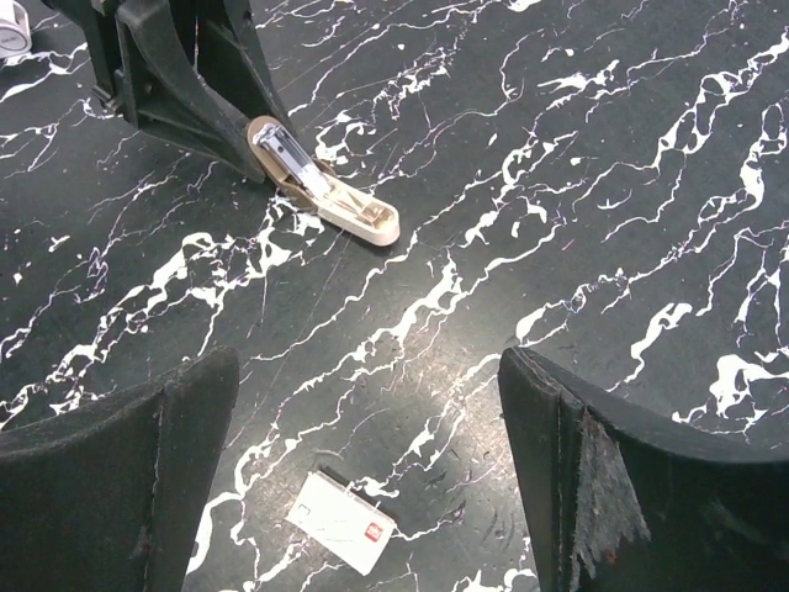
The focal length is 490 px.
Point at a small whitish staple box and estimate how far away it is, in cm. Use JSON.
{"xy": [342, 522], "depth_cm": 26.6}
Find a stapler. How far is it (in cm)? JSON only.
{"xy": [331, 191], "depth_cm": 31.6}
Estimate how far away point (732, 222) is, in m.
0.325
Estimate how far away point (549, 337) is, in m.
0.309
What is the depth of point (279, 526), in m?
0.285
